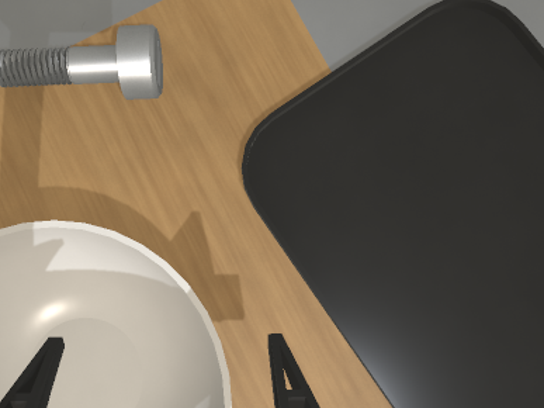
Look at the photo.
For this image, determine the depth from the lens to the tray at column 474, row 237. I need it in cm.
about 28.2 cm
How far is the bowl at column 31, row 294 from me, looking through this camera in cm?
about 25.1 cm
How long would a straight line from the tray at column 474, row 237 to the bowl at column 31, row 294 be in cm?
about 23.4 cm
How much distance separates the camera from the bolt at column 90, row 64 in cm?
about 25.3 cm
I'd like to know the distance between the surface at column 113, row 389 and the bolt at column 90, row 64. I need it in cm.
about 16.9 cm
